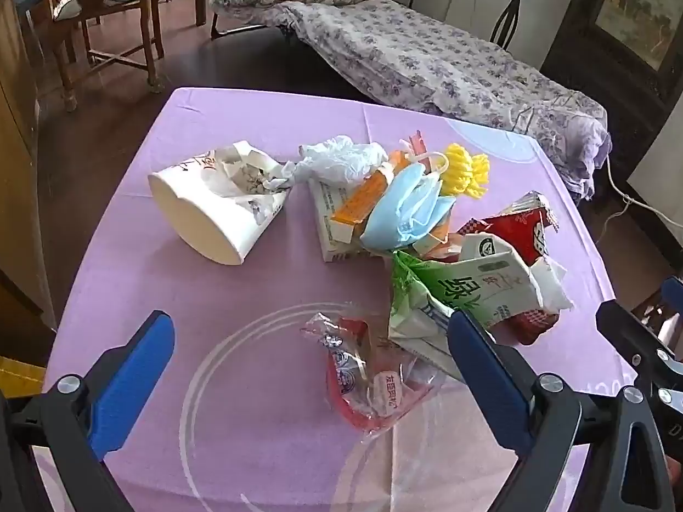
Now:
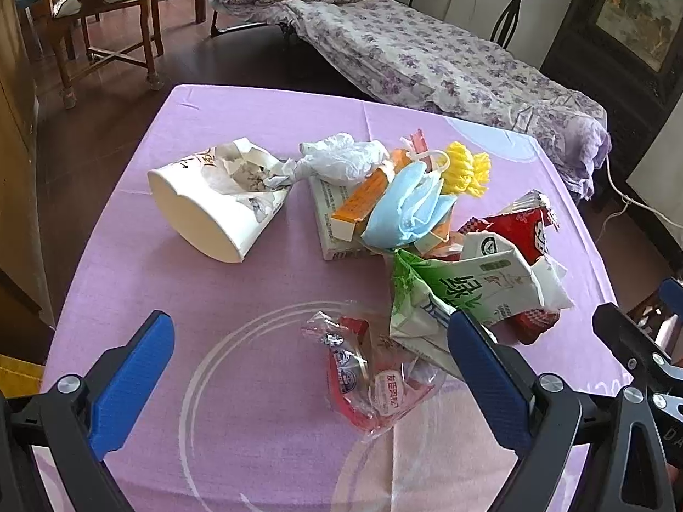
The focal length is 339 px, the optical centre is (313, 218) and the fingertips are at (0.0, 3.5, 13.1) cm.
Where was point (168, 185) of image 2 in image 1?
[169, 187]
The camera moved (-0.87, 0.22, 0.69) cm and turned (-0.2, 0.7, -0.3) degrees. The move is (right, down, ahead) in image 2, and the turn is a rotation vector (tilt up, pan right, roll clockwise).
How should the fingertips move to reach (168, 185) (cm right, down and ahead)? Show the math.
In image 1: (169, 187)
Lens distortion: small
With the camera's turn undone = (169, 187) rotated by (0.2, -0.7, 0.3) degrees = (164, 185)
Shift in x = 164 − 168 = -4 px, too small to triangulate
Depth ≈ 19.9 cm
Right of the camera ≈ -9.1 cm
Down from the camera ≈ -2.1 cm
From the fingertips = (right, down, depth) − fingertips = (-9.1, -2.1, 19.9) − (0.0, 3.5, 13.1) = (-9.1, -5.6, 6.8) cm
Between the fingers? no
